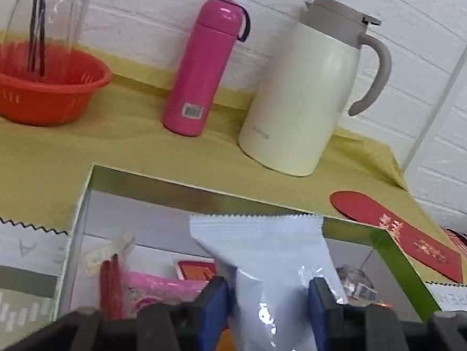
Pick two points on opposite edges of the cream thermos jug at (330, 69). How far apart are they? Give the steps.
Real span ~ 26.1 cm
Opposite edges: (271, 168), (364, 13)
Span in pixels = sqrt((364 - 271)**2 + (168 - 13)**2) = 181 px
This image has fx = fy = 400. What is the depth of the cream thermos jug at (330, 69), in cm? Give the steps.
Distance from the camera = focal length * real span / span in pixels = 400 * 26.1 / 181 = 57.7 cm
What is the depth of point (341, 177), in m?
0.667
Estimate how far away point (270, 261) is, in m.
0.159
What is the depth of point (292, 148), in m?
0.573
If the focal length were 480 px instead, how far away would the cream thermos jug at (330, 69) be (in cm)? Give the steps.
Distance from the camera = focal length * real span / span in pixels = 480 * 26.1 / 181 = 69.2 cm
